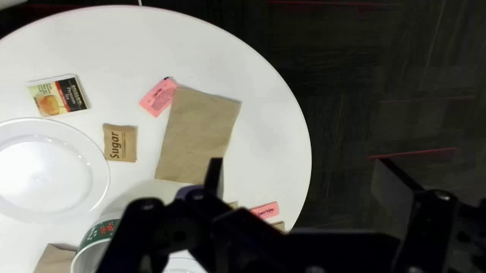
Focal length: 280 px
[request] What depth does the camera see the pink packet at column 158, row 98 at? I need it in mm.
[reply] approximately 426 mm
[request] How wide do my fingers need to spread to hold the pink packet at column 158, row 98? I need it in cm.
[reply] approximately 3.5 cm
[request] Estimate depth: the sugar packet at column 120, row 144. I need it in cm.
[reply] approximately 44.0 cm
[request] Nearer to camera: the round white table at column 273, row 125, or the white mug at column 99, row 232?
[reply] the white mug
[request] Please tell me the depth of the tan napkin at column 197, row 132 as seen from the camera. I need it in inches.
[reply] approximately 18.1 in
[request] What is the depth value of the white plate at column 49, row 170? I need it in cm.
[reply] approximately 43.1 cm
